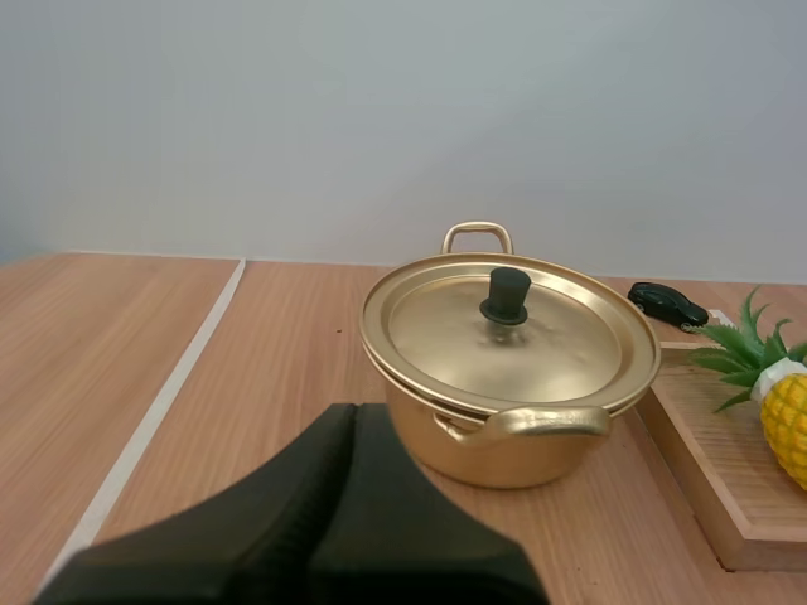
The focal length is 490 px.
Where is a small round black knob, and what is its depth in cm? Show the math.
Position in the image: (502, 308)
Edges: (502, 323), (509, 268)
Size in pixels = sqrt((509 - 502)^2 + (323 - 268)^2) = 55 px
Physical size ≈ 3.2 cm
Distance = focal length * physical size / size in pixels = 490 * 3.2 / 55 = 28.5 cm
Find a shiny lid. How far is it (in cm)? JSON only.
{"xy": [449, 330], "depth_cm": 27.6}
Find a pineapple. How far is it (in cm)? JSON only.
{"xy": [754, 364], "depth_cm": 30.6}
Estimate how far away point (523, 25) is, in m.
0.387
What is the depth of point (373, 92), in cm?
41.3
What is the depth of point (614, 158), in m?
0.444
